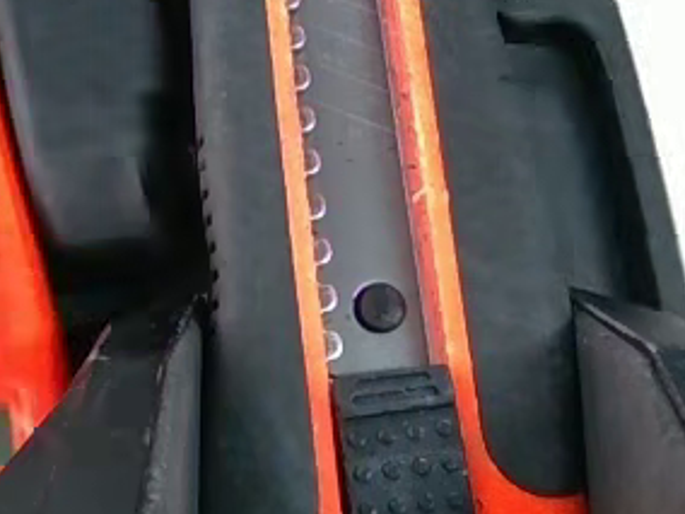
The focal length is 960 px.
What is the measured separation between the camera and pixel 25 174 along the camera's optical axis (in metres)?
0.104

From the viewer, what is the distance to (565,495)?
0.096m

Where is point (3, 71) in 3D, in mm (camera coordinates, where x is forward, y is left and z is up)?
(107, 38, 21)

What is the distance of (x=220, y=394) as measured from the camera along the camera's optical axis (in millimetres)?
98

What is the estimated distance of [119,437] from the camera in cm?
7.9

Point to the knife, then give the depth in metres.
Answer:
(343, 177), 0.104 metres

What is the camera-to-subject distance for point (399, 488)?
9.3cm

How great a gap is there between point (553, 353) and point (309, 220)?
2.9cm

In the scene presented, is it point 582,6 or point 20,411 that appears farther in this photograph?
point 582,6

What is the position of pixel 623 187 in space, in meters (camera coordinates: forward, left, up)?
(0.107, -0.031, 0.008)

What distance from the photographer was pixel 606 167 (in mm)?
110

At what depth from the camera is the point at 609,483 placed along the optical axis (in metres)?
0.090

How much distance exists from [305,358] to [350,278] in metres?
0.010

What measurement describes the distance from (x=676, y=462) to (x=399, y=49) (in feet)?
0.180

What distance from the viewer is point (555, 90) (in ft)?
0.371

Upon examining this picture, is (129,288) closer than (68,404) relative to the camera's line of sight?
No

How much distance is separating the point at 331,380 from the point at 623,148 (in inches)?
1.64
